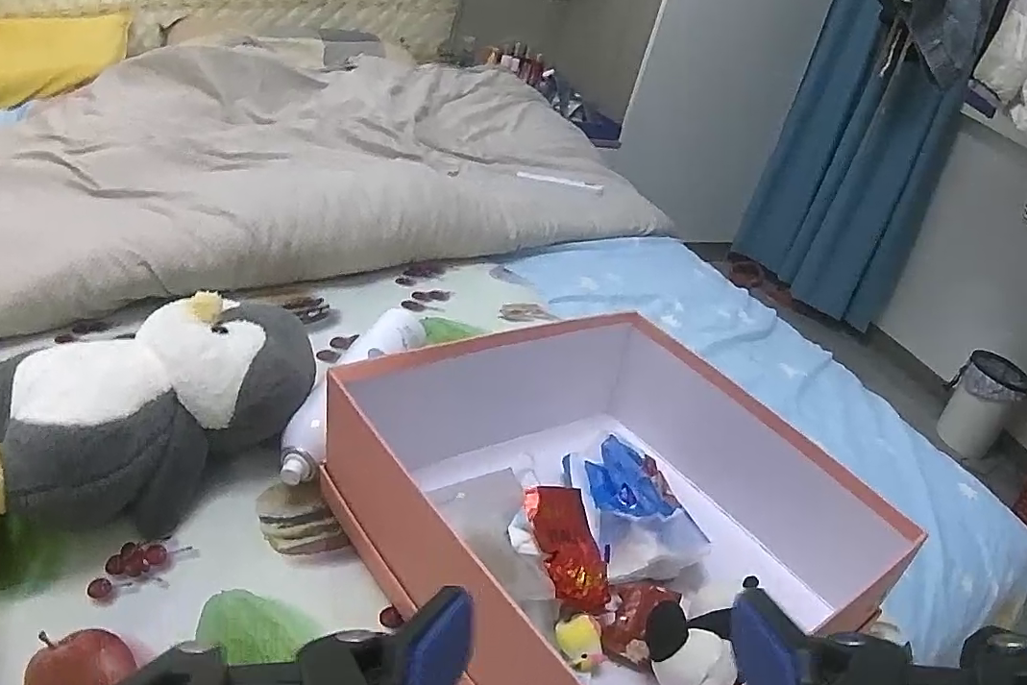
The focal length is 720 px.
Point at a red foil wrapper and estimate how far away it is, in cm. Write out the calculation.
Position in the image: (555, 511)
Edges: (546, 486), (592, 613)
Size in pixels = √((592 − 546)² + (613 − 486)²) = 135 px
Physical size ≈ 10.0 cm
Depth = focal length × physical size ÷ size in pixels = 720 × 10.0 ÷ 135 = 53.3 cm
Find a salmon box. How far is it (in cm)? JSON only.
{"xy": [427, 420], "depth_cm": 57.2}
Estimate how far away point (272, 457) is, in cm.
55.9
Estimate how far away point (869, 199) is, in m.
2.281
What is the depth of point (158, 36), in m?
1.379
